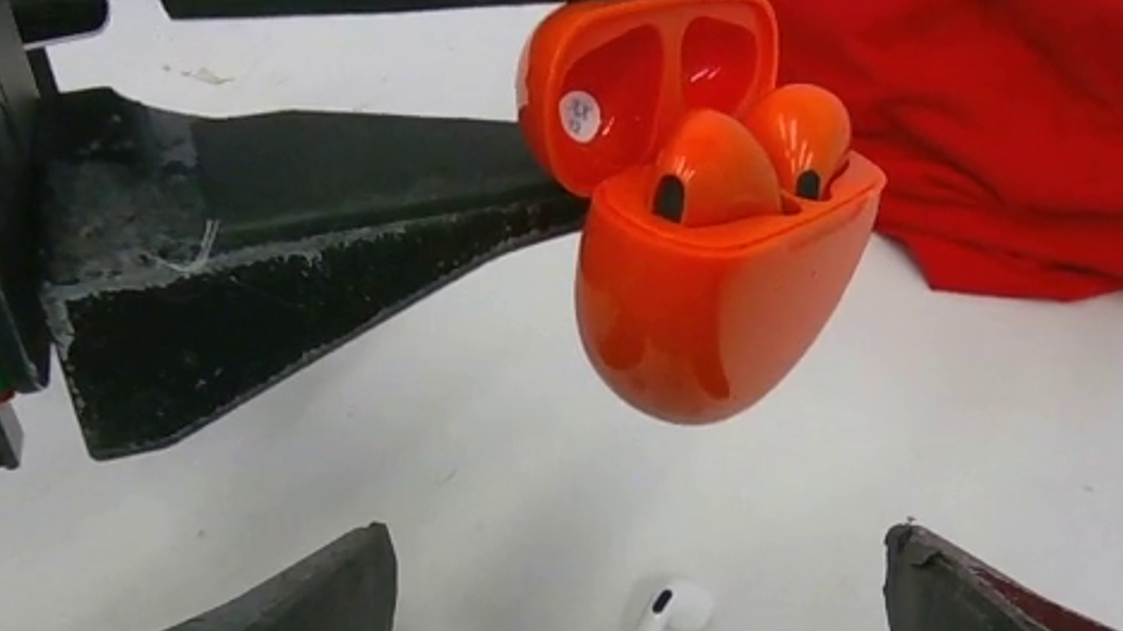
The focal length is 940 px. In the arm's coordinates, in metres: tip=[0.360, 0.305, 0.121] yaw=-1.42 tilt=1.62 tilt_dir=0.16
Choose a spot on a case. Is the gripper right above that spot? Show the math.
Case: pixel (694, 315)
Where the gripper would land: (638, 542)
Gap right in the image ≈ -0.003 m
Gap up in the image ≈ -0.011 m (measured parallel to the ground, though from here the point appears above the landing spot)
Image right, in the arm's axes = (cos(yaw), sin(yaw)) = (cos(-1.42), sin(-1.42)) = (0.150, -0.989)
Image up, in the arm's axes = (-sin(yaw), cos(yaw)) = (0.989, 0.150)
Move = gap right · image right + gap up · image up = -0.003 · (0.150, -0.989) + (-0.011) · (0.989, 0.150) = (-0.011, 0.001) m
New position = tip + move = (0.360, 0.305) + (-0.011, 0.001) = (0.349, 0.306) m
Length of the move = √((-0.011)² + 0.001²) = 0.011 m
Lined up (within 0.02 m)? 0.011 < 0.02, so yes
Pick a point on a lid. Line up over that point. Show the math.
Lid: pixel (610, 73)
Where the gripper would land: (638, 542)
Gap right in the image ≈ -0.014 m
Gap up in the image ≈ 0.014 m
Image right, in the arm's axes = (cos(yaw), sin(yaw)) = (cos(-1.42), sin(-1.42)) = (0.150, -0.989)
Image up, in the arm's axes = (-sin(yaw), cos(yaw)) = (0.989, 0.150)
Move = gap right · image right + gap up · image up = -0.014 · (0.150, -0.989) + 0.014 · (0.989, 0.150) = (0.012, 0.016) m
New position = tip + move = (0.360, 0.305) + (0.012, 0.016) = (0.372, 0.321) m
Length of the move = √(0.012² + 0.016²) = 0.02000 m
Already lined up (within 0.02 m)? 0.02000 ≥ 0.02, so no
